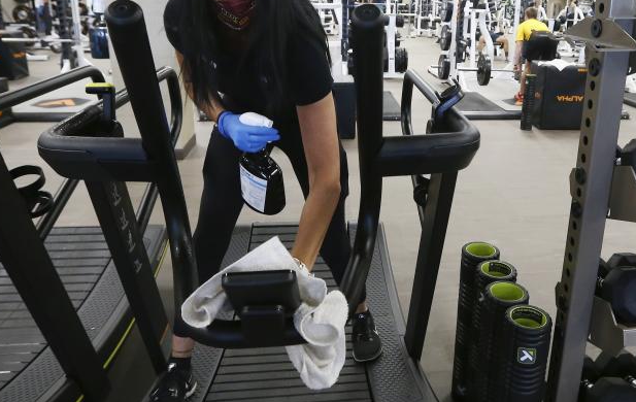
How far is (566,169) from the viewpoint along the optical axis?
4564 millimetres

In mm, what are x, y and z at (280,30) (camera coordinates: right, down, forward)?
(-78, -373, 1193)

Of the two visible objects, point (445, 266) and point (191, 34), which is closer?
point (191, 34)

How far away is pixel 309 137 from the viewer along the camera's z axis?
1341 mm

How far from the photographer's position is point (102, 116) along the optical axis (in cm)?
162

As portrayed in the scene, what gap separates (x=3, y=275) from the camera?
8.51 feet

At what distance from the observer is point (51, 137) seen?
4.24 feet

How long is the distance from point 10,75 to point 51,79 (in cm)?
749

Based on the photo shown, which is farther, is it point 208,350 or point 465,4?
point 465,4

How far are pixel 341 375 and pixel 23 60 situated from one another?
856cm

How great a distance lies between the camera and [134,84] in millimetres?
1002

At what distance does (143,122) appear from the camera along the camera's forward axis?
108 cm

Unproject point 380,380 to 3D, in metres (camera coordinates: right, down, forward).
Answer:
(0.21, 0.59, 1.81)

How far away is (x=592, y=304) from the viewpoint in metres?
1.45

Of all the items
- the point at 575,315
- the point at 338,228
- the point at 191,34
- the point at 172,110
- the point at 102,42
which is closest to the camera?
the point at 191,34

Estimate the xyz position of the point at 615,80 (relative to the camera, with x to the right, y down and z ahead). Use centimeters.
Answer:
(72, -29, 123)

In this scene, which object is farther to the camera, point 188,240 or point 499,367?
point 499,367

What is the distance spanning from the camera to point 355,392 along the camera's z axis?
1774mm

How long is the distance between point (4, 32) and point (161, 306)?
6813 mm

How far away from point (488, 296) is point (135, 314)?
109cm

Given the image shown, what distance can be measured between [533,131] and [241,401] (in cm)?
506

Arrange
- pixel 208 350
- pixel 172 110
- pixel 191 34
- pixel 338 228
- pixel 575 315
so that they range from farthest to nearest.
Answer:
pixel 172 110
pixel 208 350
pixel 338 228
pixel 575 315
pixel 191 34

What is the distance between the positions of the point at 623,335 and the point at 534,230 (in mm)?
2124
